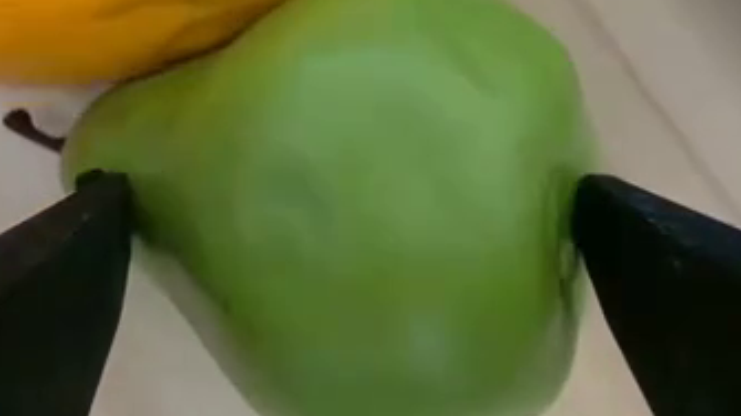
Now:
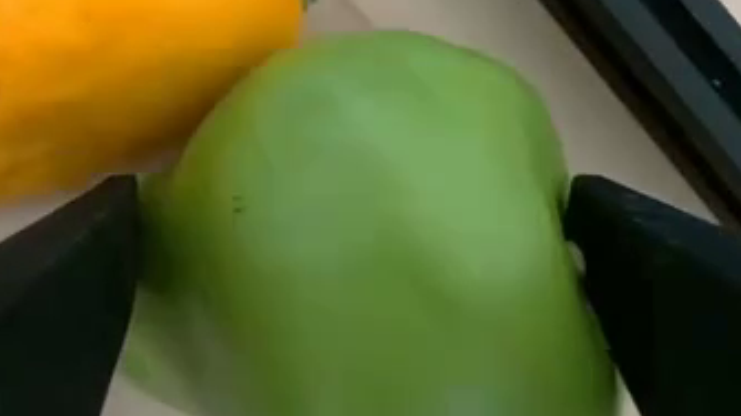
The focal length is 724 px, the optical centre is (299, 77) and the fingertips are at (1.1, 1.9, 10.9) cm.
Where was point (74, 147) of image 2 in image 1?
[246, 8]
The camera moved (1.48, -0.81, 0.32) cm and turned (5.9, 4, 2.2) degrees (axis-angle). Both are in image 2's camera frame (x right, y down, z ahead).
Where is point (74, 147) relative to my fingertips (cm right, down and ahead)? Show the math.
Same point in image 1: (246, 8)
Lens distortion: small
Corrected for the turn = (246, 8) rotated by (-5.9, -4, -2.2) degrees = (194, 86)
Shift in x = 194 − 74 = 120 px
Pixels from centre = 194 − 299 = -105 px
Depth = (focal length × move right − pixels from centre × move ahead) / shift = (724 × 1.48 − (-105) × 0.32) / 120 = (1071.52 − (-33.6)) / 120 = 1105.12 / 120 = 9.2 cm
Right of the camera = (x − centre x) × depth / focal length = (74 − 299) × 9.2 / 724 = -2.9 cm
Down from the camera = (y − centre y) × depth / focal length = (147 − 77) × 9.2 / 724 = 0.9 cm
Offset = (right, down, depth) − fingertips = (-2.9, 0.9, 9.2) − (1.1, 1.9, 10.9) = (-4.0, -1.0, -1.7) cm
If I closed now, would that point be between the fingertips? maybe
